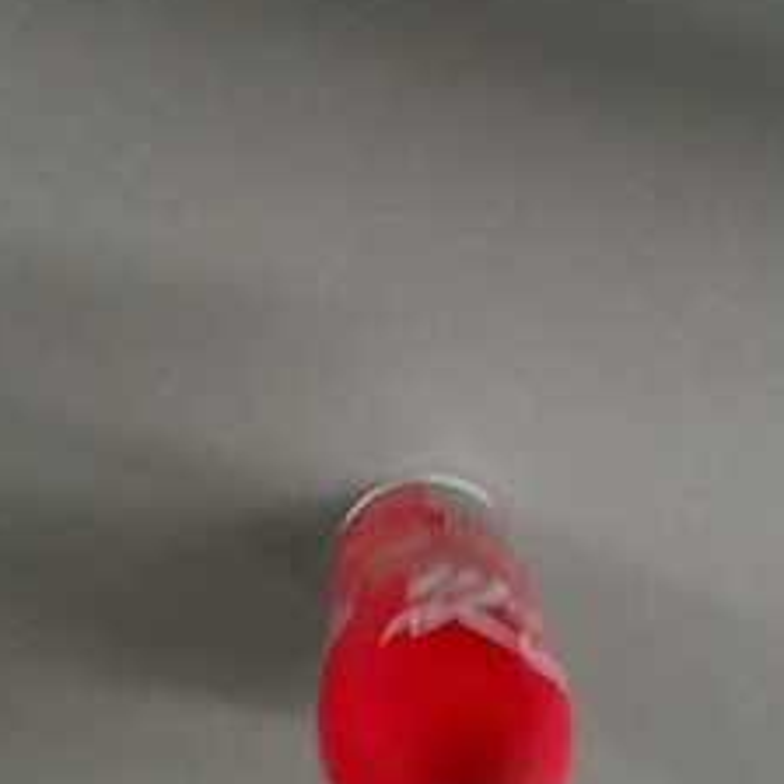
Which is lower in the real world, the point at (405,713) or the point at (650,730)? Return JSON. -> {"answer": "point at (650,730)"}
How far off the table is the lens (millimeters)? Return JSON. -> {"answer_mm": 351}
